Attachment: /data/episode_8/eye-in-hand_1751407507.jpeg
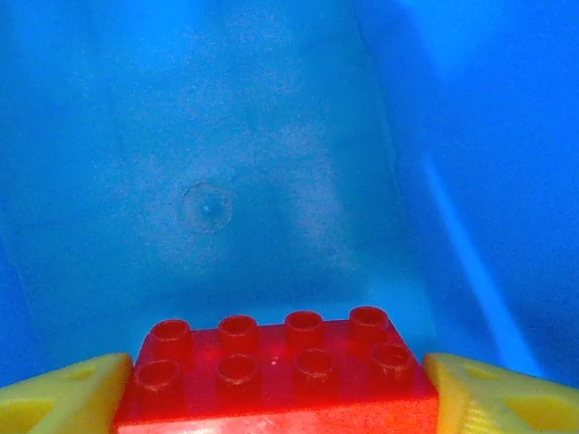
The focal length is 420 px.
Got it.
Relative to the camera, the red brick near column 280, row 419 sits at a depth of 7.7 centimeters.
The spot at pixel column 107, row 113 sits 12.9 centimeters from the camera.
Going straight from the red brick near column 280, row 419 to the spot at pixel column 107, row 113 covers 10.4 centimeters.
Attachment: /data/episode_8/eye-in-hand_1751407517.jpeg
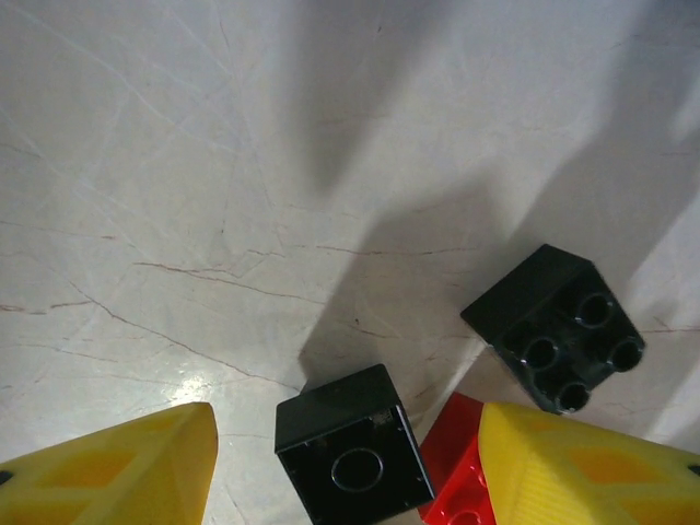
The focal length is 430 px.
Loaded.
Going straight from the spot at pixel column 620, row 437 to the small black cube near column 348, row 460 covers 5.9 centimeters.
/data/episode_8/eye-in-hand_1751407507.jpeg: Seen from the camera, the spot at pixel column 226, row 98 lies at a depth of 13.3 centimeters.
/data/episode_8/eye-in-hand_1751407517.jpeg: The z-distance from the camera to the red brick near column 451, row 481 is 11.3 centimeters.
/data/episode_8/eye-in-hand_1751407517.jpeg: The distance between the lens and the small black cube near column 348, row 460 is 10.4 centimeters.
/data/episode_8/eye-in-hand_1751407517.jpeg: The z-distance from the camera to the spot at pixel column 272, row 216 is 10.8 centimeters.
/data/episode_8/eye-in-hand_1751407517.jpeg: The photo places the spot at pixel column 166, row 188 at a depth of 10.4 centimeters.
